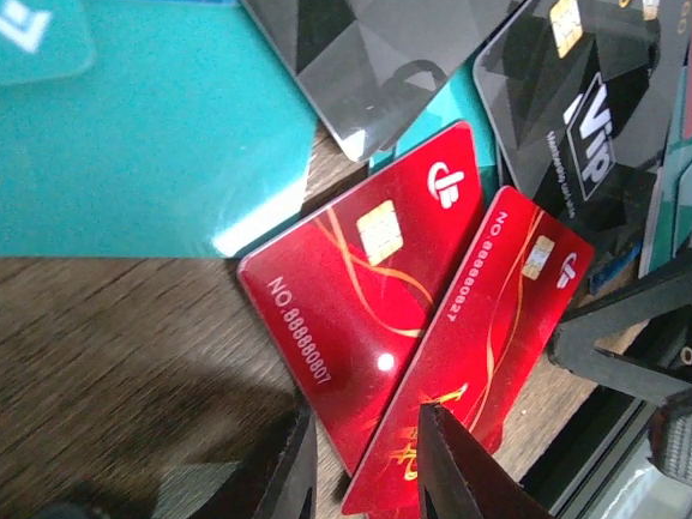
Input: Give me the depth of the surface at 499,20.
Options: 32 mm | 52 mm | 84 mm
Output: 84 mm
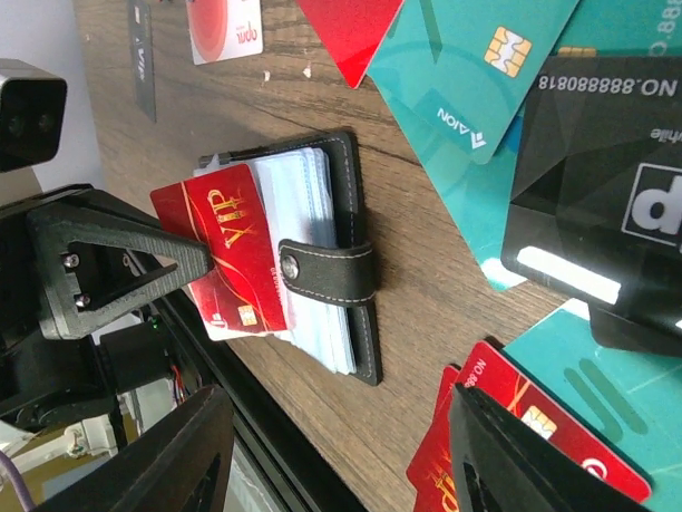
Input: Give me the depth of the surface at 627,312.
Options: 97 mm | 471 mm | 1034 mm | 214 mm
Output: 97 mm
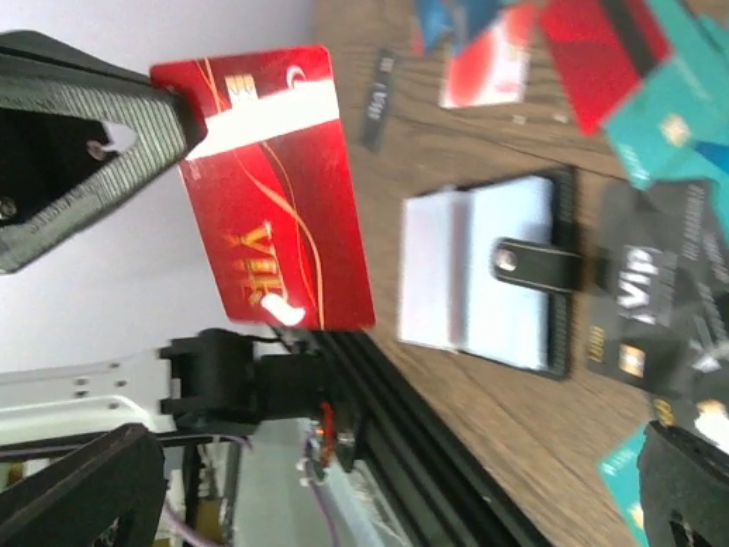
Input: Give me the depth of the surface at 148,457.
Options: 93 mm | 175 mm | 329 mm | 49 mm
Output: 93 mm
